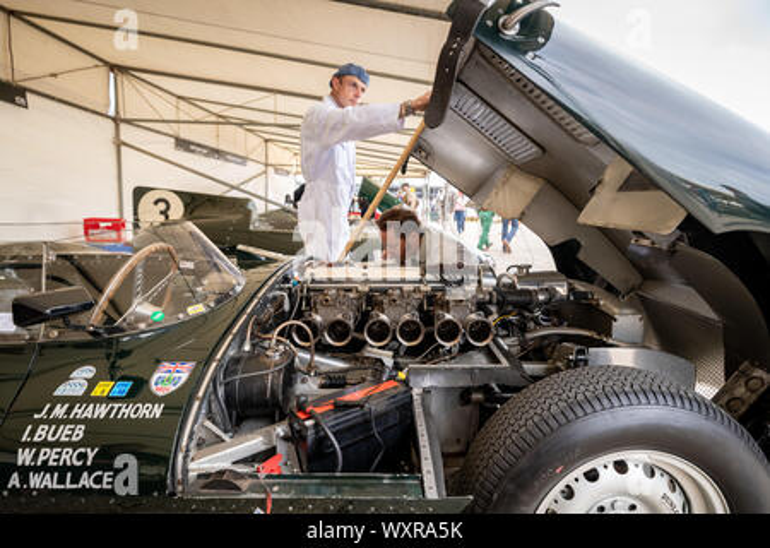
Which object has the greater depth, the man in white overalls at (339,156) or the chrome wheel rim at (635,487)? -> man in white overalls
Let me know the length of the chrome wheel rim at (635,487). Measure in meters. -> 0.38
